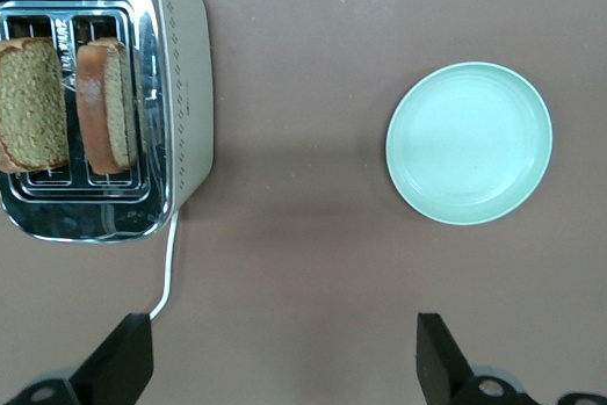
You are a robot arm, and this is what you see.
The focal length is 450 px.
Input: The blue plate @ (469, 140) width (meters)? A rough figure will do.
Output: 0.20 m
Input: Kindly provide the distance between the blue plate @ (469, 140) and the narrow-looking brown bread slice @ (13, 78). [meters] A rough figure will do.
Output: 0.47 m
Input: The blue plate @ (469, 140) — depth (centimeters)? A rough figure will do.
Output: 55 cm
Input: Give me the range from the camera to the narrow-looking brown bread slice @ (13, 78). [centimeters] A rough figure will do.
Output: 34 cm
